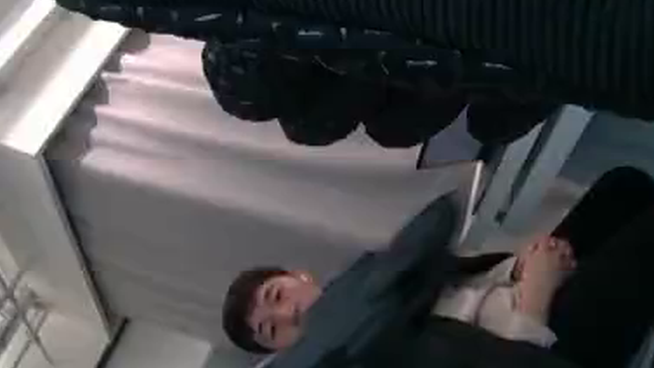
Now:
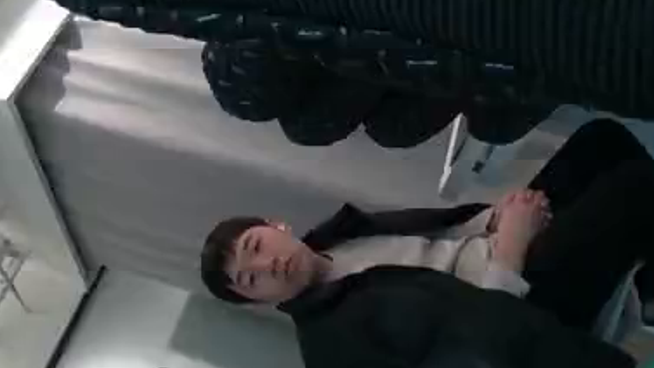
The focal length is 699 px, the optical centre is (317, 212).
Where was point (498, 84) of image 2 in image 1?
on the gripper
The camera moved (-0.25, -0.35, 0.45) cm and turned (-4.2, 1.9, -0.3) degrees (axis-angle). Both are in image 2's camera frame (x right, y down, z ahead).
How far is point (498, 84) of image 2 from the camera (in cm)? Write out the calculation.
Match in image 1: it moves with the camera, so can't triangulate
Depth by eye ~ 7.9 cm
